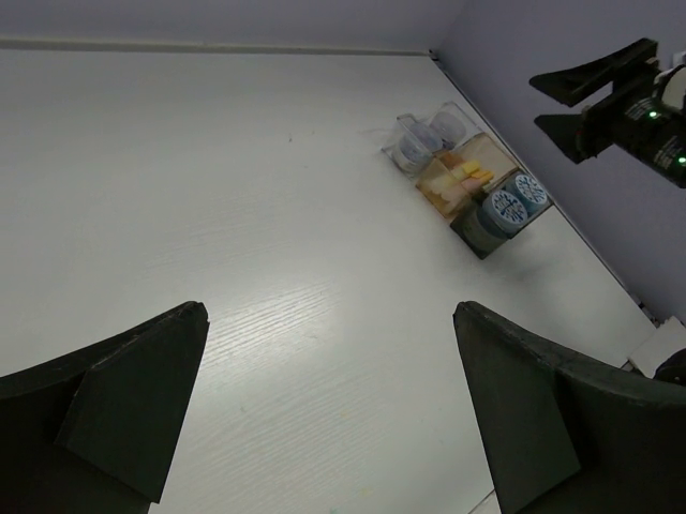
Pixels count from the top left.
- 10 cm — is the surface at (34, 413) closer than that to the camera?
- Yes
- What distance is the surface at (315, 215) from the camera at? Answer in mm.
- 538 mm
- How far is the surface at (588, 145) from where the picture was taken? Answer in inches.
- 19.2 in
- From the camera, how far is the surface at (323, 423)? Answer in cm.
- 40.2 cm
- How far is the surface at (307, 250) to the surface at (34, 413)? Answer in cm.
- 43.5 cm
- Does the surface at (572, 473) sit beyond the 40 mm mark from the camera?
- Yes
